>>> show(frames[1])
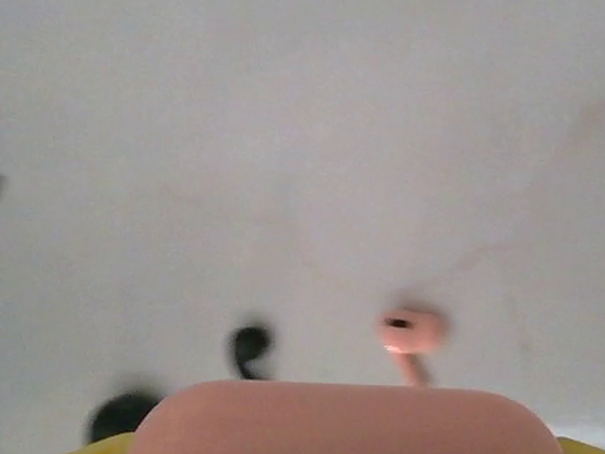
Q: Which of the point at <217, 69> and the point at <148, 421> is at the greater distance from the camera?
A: the point at <217, 69>
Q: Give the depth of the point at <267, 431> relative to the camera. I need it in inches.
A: 2.6 inches
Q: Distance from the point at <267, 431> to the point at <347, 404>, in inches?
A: 0.4 inches
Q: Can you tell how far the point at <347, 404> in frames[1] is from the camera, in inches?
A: 2.7 inches
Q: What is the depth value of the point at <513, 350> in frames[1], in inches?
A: 7.3 inches
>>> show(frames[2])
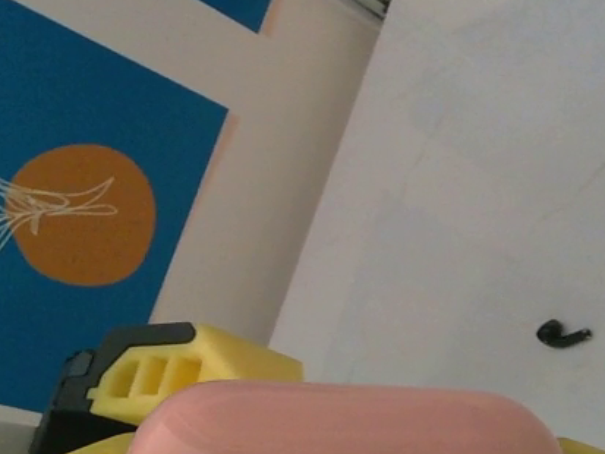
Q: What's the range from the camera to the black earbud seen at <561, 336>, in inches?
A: 12.8 inches
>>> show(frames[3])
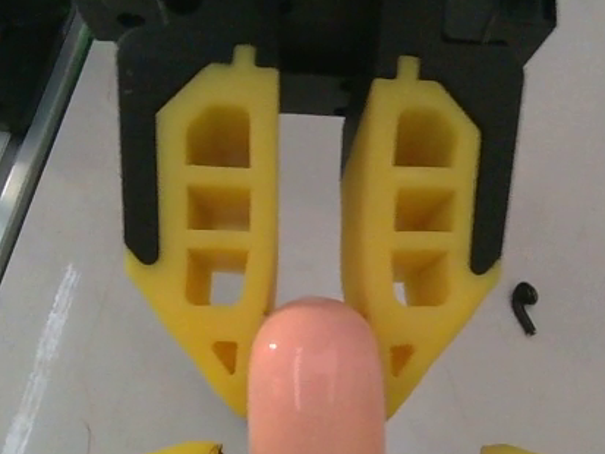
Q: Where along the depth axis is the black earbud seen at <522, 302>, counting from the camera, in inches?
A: 13.2 inches
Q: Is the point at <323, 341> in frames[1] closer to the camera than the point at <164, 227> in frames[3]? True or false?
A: false
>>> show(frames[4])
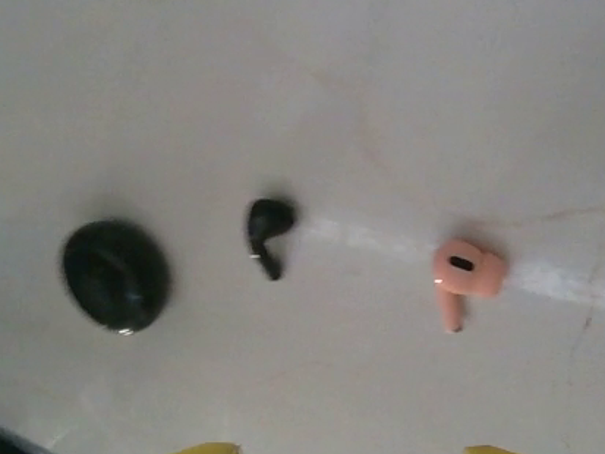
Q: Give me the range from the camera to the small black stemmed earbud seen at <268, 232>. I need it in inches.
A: 7.7 inches
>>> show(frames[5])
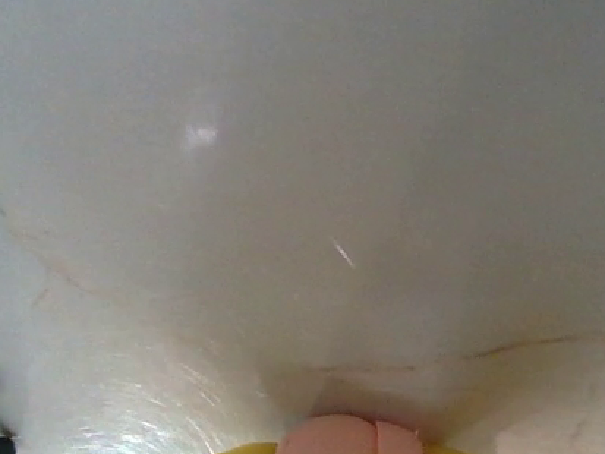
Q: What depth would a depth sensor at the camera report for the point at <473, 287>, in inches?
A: 2.4 inches
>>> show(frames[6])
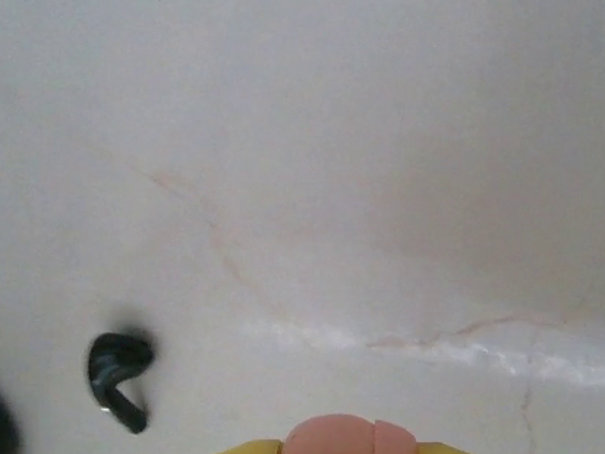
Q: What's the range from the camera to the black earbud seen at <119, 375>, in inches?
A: 5.9 inches
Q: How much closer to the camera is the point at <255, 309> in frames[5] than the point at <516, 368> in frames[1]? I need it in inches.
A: 4.4 inches
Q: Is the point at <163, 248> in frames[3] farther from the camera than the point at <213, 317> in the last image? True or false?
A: false
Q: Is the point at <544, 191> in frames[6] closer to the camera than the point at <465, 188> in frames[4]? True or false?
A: true
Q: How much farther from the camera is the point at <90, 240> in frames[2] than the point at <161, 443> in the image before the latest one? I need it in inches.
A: 22.4 inches
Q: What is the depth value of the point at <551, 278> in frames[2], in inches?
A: 13.8 inches
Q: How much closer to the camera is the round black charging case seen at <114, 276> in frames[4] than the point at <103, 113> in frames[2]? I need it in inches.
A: 17.7 inches
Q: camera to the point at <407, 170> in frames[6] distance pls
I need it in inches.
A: 4.5 inches
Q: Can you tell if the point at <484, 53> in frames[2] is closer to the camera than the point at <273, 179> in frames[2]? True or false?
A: true
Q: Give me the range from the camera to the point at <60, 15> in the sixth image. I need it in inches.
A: 5.4 inches
